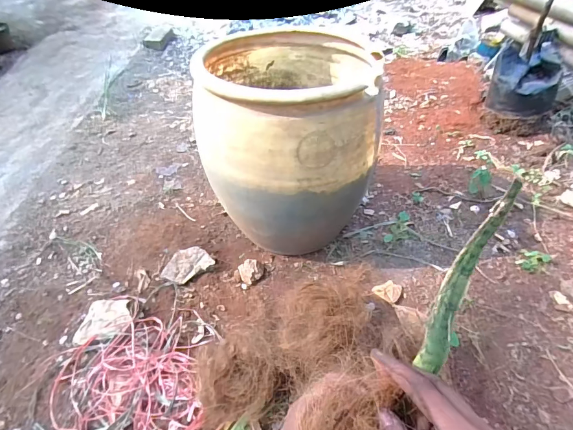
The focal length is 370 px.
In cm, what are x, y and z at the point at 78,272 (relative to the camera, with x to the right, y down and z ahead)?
(-57.7, 16.1, 101.8)

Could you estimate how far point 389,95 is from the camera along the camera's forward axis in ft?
5.814

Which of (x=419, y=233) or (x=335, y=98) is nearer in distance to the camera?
(x=335, y=98)

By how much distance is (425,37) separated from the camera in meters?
2.413

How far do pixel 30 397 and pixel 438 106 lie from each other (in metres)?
1.745

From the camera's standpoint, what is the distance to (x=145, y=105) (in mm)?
1862

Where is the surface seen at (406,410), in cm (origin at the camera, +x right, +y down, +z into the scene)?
(9.6, 15.6, 29.4)

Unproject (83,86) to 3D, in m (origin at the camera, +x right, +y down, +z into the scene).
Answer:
(-1.104, -0.700, 2.003)

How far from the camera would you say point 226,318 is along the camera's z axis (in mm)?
891

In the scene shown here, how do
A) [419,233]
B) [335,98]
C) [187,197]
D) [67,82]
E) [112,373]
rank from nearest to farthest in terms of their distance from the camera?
[335,98] → [112,373] → [419,233] → [187,197] → [67,82]

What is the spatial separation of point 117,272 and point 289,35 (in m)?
0.793

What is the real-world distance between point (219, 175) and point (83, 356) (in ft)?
1.660

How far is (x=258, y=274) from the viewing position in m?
0.958

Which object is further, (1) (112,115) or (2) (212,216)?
(1) (112,115)

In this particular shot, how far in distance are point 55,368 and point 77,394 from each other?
0.099 m

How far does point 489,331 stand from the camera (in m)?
0.853

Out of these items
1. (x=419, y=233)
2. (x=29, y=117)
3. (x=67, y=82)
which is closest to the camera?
(x=419, y=233)

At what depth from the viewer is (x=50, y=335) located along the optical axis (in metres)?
0.885

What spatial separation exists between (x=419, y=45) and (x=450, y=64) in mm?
494

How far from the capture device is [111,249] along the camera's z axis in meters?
1.078

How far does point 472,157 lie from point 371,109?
2.641 feet

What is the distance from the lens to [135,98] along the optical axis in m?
1.937

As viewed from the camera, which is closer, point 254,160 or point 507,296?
point 254,160
